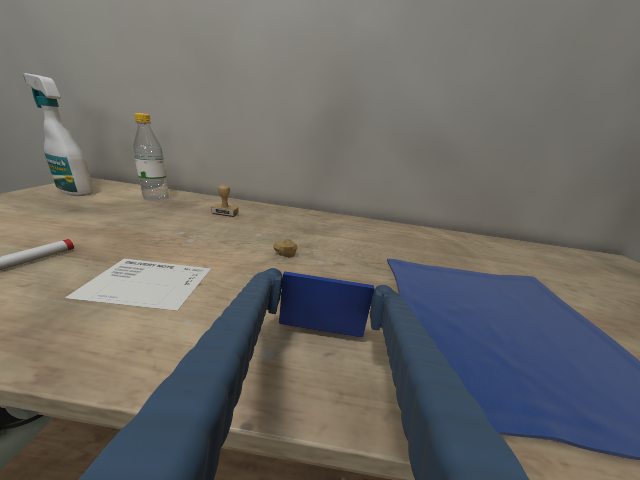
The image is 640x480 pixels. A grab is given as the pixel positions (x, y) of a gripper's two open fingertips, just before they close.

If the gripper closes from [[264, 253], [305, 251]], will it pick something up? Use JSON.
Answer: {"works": true}

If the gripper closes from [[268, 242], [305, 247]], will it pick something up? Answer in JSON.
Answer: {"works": false, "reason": "misses"}

